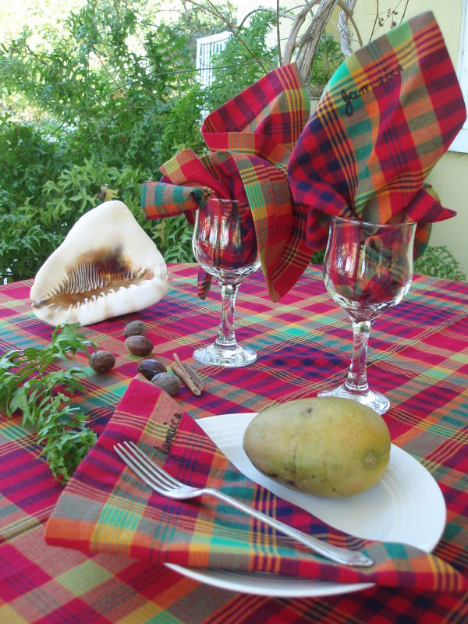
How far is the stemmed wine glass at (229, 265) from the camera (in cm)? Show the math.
Edge pixels: (223, 199), (227, 367)
True span ≈ 21.6 cm
Span in pixels = sqrt((227 - 223)^2 + (367 - 199)^2) = 168 px
Focal length ≈ 620 px
Depth = focal length * true span / span in pixels = 620 * 21.6 / 168 = 79.7 cm
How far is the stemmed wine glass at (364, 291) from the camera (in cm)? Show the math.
Edge pixels: (371, 223), (356, 401)
True span ≈ 19.1 cm
Span in pixels = sqrt((371 - 356)^2 + (401 - 223)^2) = 179 px
Depth = focal length * true span / span in pixels = 620 * 19.1 / 179 = 66.2 cm
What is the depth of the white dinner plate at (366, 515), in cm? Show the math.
Edge pixels: (166, 564), (444, 501)
True span ≈ 22.2 cm
Span in pixels = sqrt((444 - 166)^2 + (564 - 501)^2) = 285 px
Depth = focal length * true span / span in pixels = 620 * 22.2 / 285 = 48.3 cm
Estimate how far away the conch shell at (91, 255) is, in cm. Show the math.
Edge pixels: (32, 285), (168, 285)
True span ≈ 21.8 cm
Span in pixels = 168 - 32 = 136 px
Depth = focal length * true span / span in pixels = 620 * 21.8 / 136 = 99.4 cm
